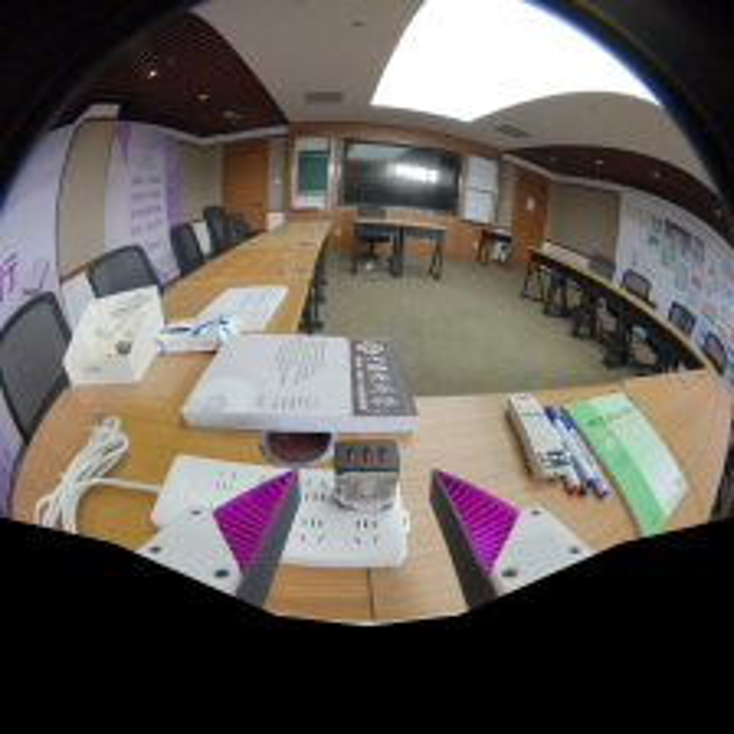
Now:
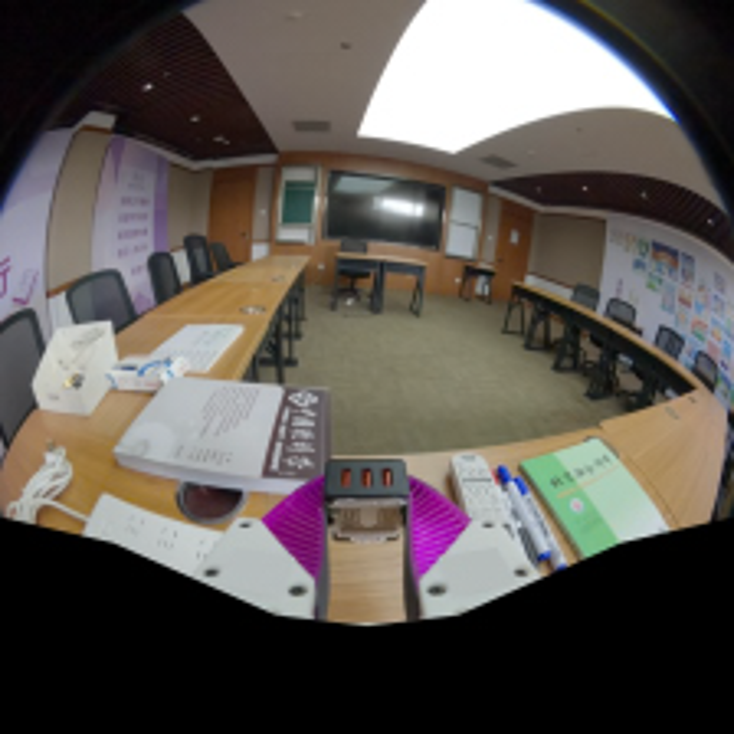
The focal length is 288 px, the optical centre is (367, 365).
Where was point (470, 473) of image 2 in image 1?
[526, 409]
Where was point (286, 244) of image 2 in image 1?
[302, 211]
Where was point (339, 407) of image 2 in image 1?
hidden
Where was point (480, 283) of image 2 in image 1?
[497, 248]
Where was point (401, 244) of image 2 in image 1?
[418, 209]
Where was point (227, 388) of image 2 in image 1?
[293, 341]
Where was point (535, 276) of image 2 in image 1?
[552, 244]
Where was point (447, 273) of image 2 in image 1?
[464, 238]
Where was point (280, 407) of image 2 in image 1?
[351, 356]
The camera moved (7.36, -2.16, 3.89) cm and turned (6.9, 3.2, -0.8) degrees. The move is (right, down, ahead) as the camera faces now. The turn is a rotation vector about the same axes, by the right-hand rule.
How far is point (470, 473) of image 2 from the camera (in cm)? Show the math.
Same point in image 1: (526, 409)
Lens distortion: too large to triangulate
Estimated depth ≈ 29.7 cm
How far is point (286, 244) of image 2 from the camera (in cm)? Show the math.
Same point in image 1: (302, 211)
Lens distortion: too large to triangulate
Estimated depth ≈ 484.1 cm
